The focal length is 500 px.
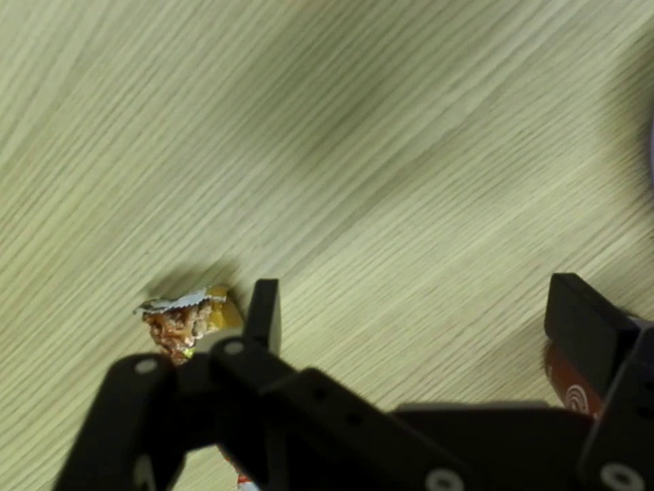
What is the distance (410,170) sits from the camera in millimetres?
227

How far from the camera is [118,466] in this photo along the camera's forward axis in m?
0.081

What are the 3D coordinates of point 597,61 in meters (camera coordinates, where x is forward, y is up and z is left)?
(0.209, 0.076, -0.112)

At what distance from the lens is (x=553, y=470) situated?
0.083m

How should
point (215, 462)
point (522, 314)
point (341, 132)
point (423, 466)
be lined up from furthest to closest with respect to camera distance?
point (215, 462) > point (522, 314) > point (341, 132) > point (423, 466)

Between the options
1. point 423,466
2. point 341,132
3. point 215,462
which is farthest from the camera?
point 215,462

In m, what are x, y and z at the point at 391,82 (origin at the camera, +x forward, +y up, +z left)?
(0.214, 0.070, -0.027)

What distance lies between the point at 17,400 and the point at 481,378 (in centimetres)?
25.7

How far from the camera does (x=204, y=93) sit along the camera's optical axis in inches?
8.53

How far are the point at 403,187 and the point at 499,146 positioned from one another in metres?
0.045

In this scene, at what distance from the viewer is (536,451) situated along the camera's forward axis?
88 mm

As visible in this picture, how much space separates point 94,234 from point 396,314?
15.4 cm

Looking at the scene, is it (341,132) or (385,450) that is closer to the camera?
(385,450)

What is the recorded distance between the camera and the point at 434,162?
0.226m

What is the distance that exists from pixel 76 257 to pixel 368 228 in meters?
0.145

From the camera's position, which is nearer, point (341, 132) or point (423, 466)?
point (423, 466)

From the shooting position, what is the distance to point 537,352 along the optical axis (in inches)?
10.26

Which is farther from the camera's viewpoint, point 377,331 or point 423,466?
point 377,331

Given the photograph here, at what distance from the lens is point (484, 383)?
0.878 ft

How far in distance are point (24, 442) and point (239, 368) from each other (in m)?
0.255

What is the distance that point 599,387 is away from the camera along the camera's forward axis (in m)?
0.134

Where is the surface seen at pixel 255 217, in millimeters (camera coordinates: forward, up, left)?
(237, 13, 34)

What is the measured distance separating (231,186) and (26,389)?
0.169 meters
